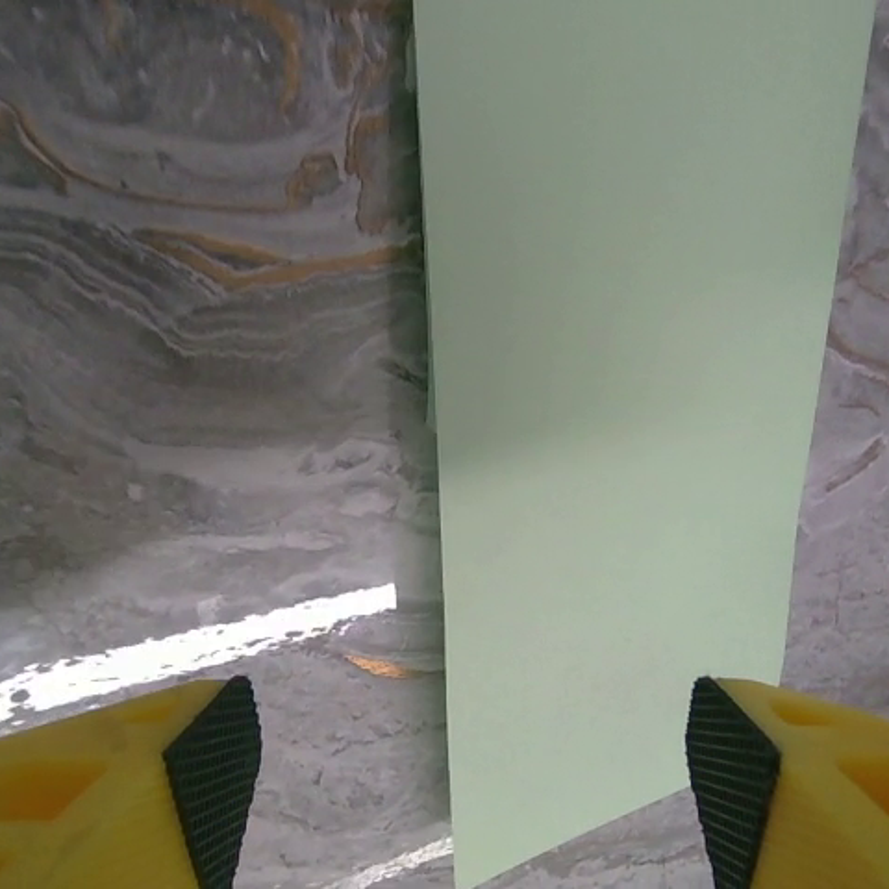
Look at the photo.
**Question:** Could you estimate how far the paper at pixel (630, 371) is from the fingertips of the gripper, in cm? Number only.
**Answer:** 8.4

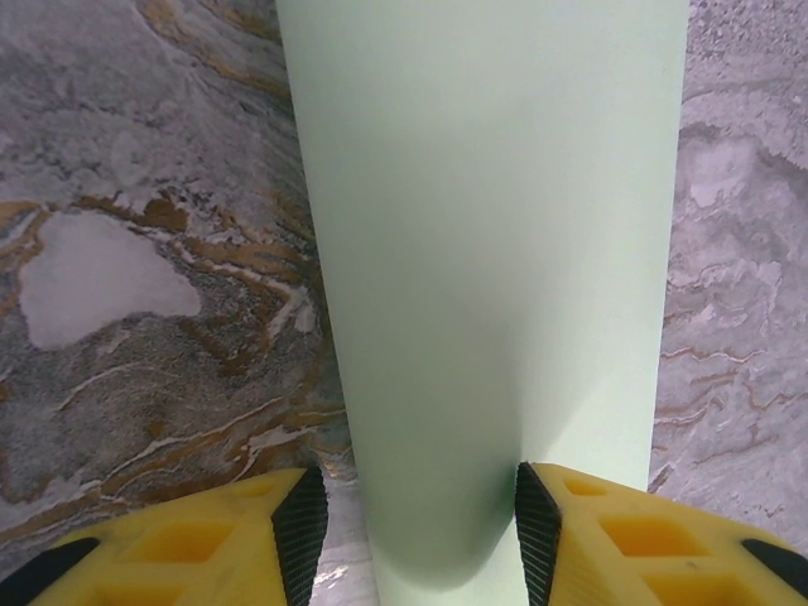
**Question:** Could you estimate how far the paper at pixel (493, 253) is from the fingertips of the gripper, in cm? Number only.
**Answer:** 4.6

